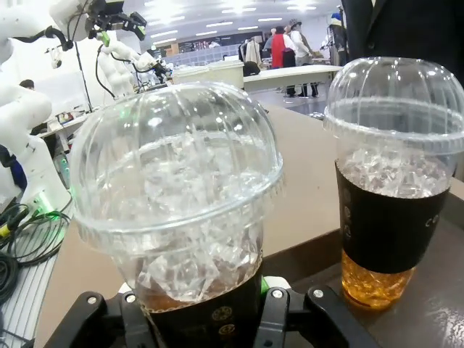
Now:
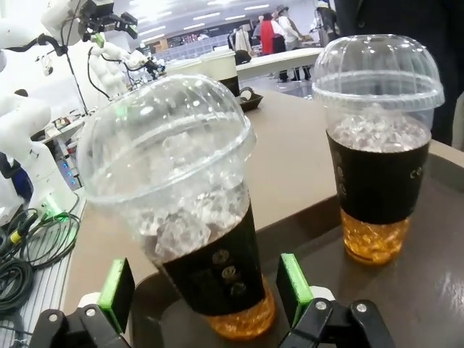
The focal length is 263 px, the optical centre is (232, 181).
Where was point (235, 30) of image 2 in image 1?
[246, 41]
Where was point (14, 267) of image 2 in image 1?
[0, 261]
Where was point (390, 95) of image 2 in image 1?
[417, 133]
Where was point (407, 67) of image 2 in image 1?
[439, 99]
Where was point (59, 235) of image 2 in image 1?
[49, 233]
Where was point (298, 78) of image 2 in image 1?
[305, 94]
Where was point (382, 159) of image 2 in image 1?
[397, 204]
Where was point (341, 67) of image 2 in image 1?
[362, 91]
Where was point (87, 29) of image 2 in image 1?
[94, 26]
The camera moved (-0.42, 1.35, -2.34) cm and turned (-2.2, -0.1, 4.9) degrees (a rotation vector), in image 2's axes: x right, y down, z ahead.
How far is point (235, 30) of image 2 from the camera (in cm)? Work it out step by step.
Same point in image 1: (246, 41)
Lens distortion: too large to triangulate
Estimated depth ≈ 570.2 cm
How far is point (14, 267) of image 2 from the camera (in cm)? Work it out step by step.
Same point in image 1: (0, 261)
Lens distortion: too large to triangulate
Estimated depth ≈ 51.4 cm
